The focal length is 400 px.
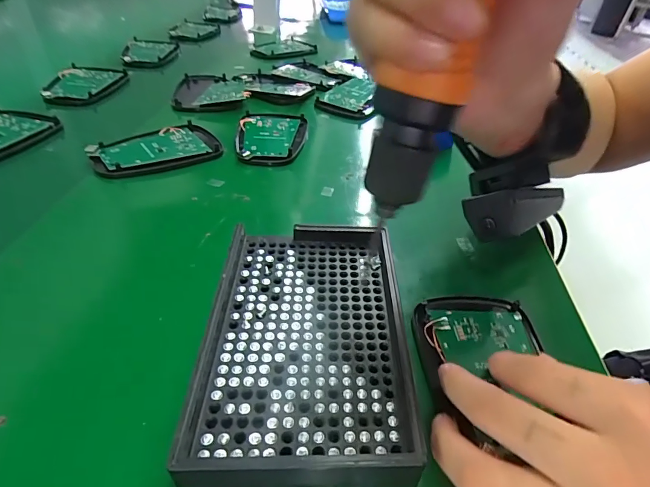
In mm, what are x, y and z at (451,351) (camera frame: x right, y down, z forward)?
(64, 54, 197)

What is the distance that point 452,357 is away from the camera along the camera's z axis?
195 millimetres

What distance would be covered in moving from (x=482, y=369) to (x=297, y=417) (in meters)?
0.09

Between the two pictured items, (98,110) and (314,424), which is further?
(98,110)

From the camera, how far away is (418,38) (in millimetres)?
119

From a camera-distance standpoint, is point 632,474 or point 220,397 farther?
point 220,397

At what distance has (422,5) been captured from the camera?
115 millimetres

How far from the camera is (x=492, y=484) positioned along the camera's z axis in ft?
0.41

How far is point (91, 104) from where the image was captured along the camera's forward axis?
42.8cm

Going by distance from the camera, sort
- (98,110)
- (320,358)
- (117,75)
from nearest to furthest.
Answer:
(320,358)
(98,110)
(117,75)

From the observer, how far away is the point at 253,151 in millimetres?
351

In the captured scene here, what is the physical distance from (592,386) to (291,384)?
113 mm

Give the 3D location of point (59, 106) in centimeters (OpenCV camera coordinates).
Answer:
(-26.0, -13.5, 41.9)

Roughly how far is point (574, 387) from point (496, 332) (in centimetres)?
7.7

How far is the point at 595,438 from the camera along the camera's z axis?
0.12 metres

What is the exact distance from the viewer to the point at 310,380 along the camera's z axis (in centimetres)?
17.6

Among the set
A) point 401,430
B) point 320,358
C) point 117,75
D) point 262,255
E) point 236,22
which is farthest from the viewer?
point 236,22

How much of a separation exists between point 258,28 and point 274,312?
62.8cm

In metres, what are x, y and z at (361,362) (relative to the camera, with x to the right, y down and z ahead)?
(0.017, 0.054, 0.183)

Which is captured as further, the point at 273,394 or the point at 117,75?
the point at 117,75

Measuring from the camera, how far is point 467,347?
0.20 m

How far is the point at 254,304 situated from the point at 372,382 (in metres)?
0.07

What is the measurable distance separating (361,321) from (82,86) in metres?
0.42
